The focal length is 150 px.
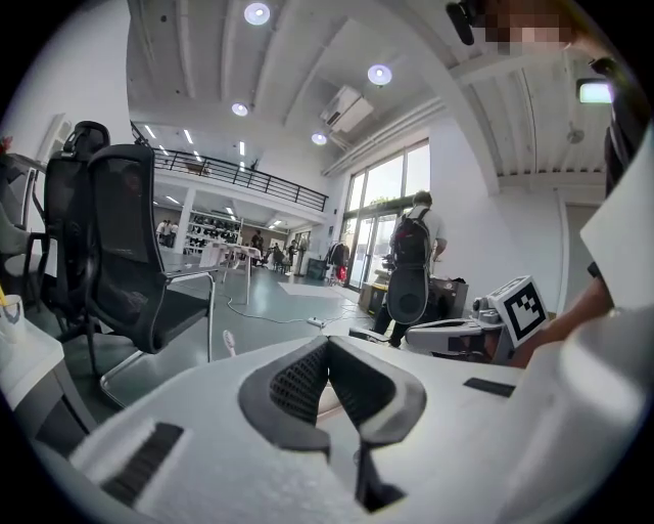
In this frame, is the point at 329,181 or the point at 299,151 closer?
the point at 299,151

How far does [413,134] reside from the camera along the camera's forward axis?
3077 mm

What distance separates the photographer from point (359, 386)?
7.0 cm

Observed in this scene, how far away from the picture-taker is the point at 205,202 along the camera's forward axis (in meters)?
4.887

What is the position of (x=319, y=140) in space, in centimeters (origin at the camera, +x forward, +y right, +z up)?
(453.1, -24.3, 411.4)

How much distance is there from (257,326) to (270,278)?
271.5cm

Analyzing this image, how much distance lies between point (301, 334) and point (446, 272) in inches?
97.10

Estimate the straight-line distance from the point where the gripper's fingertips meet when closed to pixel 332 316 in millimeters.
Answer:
2188

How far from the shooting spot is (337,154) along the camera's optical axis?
590.5 cm

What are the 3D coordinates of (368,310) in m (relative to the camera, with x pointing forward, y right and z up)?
(2.673, 0.761, -0.917)

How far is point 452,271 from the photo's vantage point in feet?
7.047

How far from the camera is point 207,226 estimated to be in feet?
14.546

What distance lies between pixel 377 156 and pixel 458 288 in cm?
477.9

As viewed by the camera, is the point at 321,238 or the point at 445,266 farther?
the point at 321,238

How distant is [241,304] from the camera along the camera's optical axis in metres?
1.841

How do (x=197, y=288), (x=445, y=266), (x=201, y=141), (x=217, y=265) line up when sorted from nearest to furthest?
(x=217, y=265) < (x=197, y=288) < (x=445, y=266) < (x=201, y=141)

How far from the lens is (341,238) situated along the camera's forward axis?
5.587 m

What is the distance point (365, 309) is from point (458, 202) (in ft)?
8.620

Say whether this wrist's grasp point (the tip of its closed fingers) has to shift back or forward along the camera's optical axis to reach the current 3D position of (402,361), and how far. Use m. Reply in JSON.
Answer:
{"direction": "back", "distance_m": 0.043}

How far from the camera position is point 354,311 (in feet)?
8.476

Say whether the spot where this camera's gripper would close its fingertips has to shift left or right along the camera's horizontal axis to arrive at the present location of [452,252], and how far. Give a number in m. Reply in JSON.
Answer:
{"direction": "right", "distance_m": 2.124}

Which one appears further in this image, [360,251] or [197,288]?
[360,251]

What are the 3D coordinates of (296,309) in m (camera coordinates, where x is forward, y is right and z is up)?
(2.153, -0.428, -0.716)

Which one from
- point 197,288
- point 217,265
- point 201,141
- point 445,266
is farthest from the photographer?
point 201,141

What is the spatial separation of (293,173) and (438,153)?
5030mm

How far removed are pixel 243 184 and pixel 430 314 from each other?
21.541 ft

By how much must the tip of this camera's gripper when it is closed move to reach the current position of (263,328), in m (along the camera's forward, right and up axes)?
(1.301, -0.642, -0.627)
